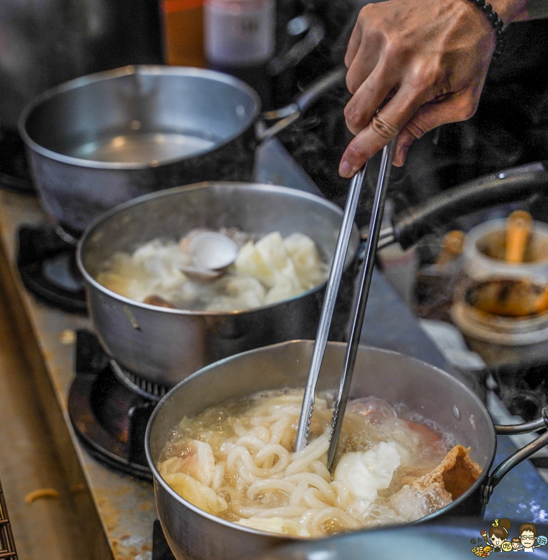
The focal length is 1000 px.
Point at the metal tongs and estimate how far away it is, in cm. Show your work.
Location: (357, 305)
Edge pixels: (327, 466), (394, 140)
Size in pixels = sqrt((394 - 327)^2 + (466 - 140)^2) = 333 px
True size ≈ 18.8 cm
Distance = focal length * true size / size in pixels = 1000 * 18.8 / 333 = 56.5 cm
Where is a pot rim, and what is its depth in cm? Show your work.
Location: (286, 536)
Edge pixels: (147, 447), (495, 432)
Size in pixels = sqrt((495 - 147)^2 + (447 - 432)^2) = 348 px
True size ≈ 17.7 cm
Distance = focal length * true size / size in pixels = 1000 * 17.7 / 348 = 50.9 cm
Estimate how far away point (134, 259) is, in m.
0.78
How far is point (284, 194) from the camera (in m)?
0.79
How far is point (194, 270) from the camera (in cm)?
74.3
